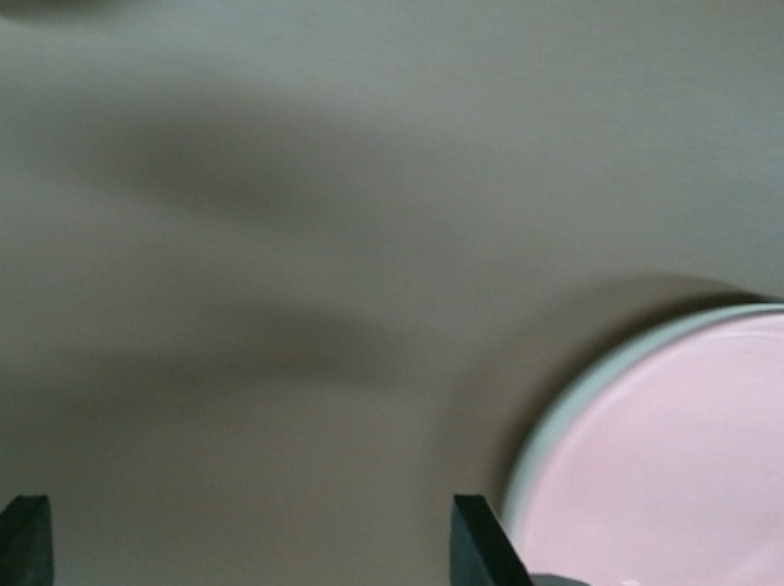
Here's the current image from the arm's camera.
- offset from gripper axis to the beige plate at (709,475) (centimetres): 19.7 to the right and 4.9 down
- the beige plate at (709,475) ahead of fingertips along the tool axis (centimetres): 13.4
